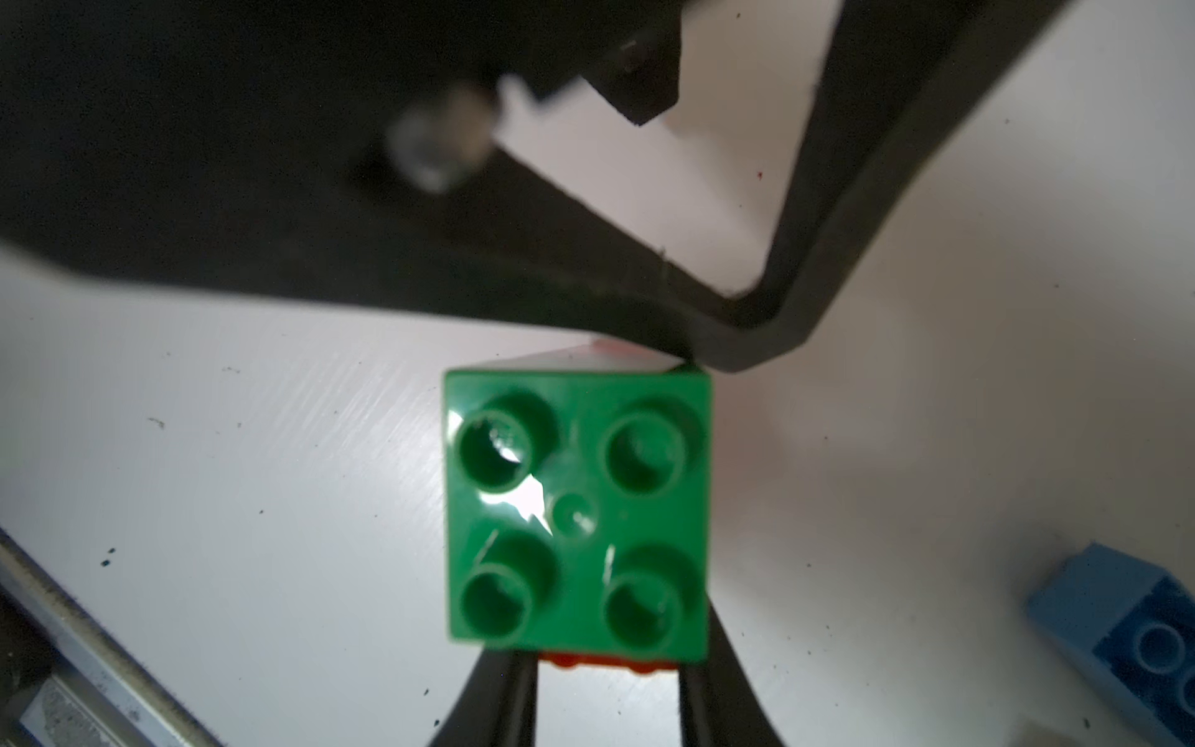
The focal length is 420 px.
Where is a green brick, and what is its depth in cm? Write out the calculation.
Position in the image: (574, 452)
Edges: (446, 514), (707, 514)
Span in pixels = 707 - 446 = 261 px
Physical span ≈ 3.7 cm
Distance from the camera = focal length * physical span / span in pixels = 420 * 3.7 / 261 = 6.0 cm
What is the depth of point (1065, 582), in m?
0.132
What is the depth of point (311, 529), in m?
0.153
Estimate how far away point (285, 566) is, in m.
0.153
